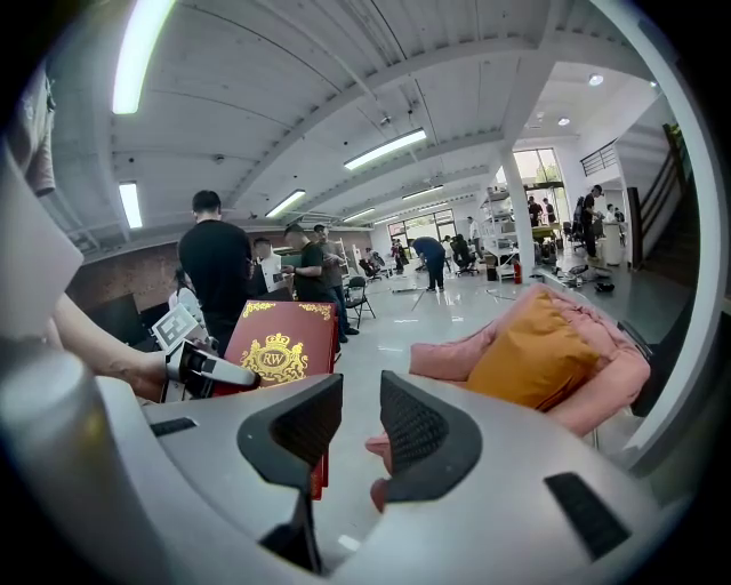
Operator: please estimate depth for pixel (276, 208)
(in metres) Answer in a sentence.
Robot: Relative to the camera, pixel (276, 208) sits at a depth of 3.13m.
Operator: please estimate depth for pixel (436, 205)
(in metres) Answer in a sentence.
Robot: Relative to the camera, pixel (436, 205) sits at a depth of 4.45m.
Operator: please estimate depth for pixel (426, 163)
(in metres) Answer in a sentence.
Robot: Relative to the camera, pixel (426, 163) sits at a depth of 3.26m.
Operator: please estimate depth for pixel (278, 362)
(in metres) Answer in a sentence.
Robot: Relative to the camera, pixel (278, 362) sits at a depth of 0.22m.
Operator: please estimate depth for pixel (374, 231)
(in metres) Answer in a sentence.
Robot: Relative to the camera, pixel (374, 231) sits at a depth of 5.02m.
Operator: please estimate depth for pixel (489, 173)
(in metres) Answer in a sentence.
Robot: Relative to the camera, pixel (489, 173) sits at a depth of 3.45m.
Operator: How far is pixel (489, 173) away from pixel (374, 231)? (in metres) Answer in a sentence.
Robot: A string stretched from pixel (489, 173) to pixel (374, 231) would measure 3.63m.
